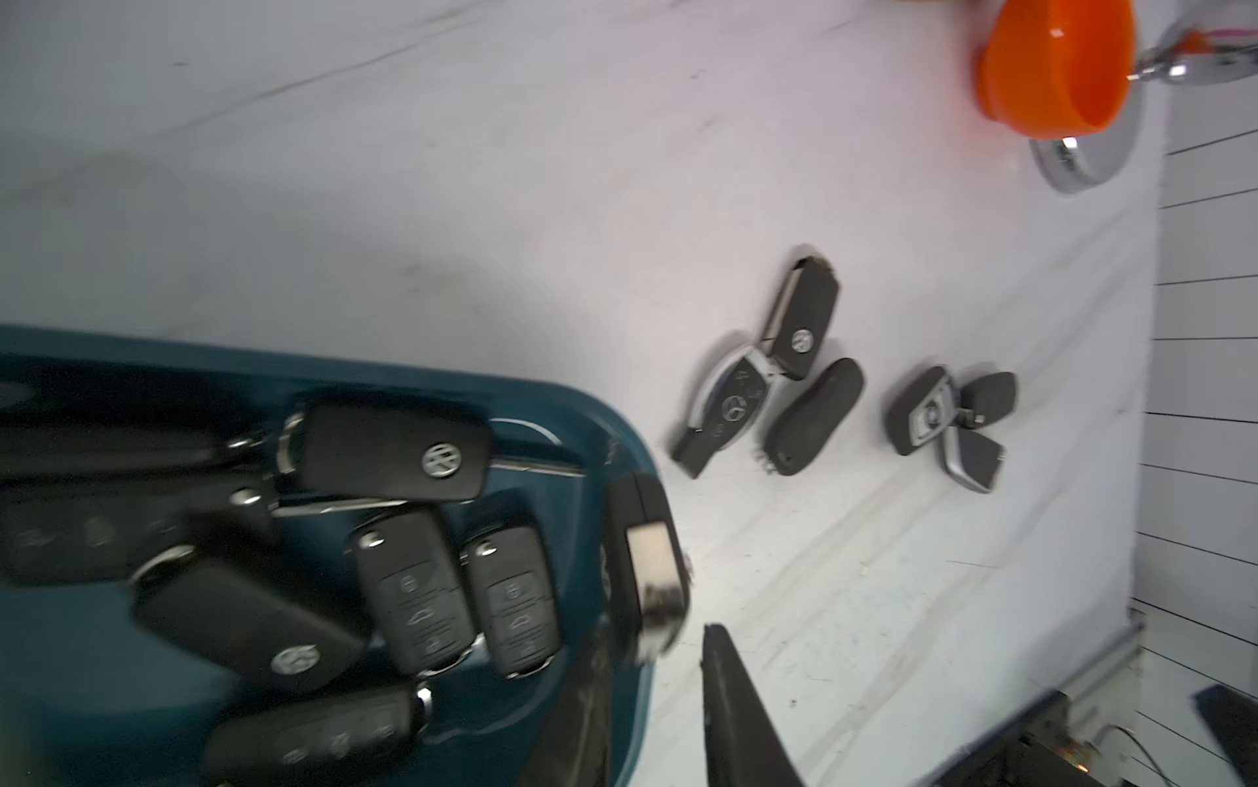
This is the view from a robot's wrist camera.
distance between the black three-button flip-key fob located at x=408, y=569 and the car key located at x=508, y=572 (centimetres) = 4
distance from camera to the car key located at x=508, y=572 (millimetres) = 183
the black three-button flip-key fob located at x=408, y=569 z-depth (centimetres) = 16
